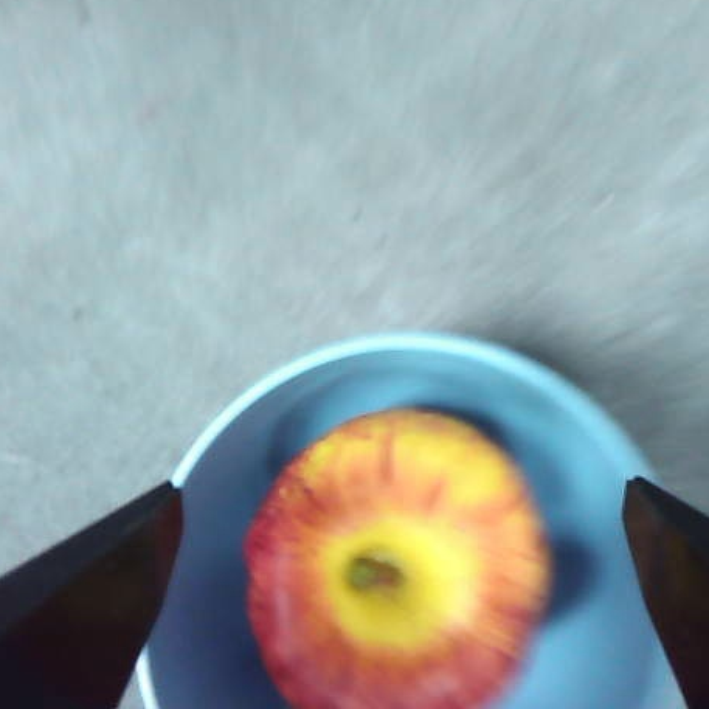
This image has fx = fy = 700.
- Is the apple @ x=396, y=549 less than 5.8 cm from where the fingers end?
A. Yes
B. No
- A
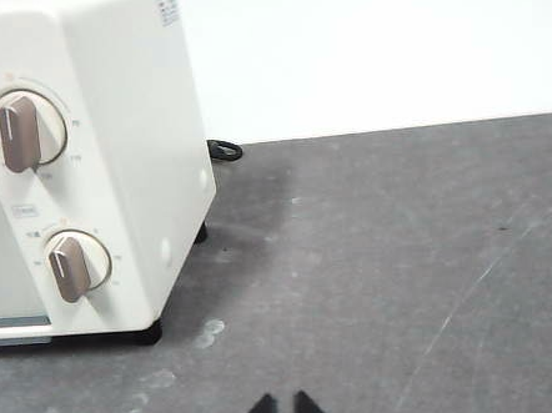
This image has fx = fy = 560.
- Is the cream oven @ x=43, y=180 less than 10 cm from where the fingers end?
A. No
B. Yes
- A
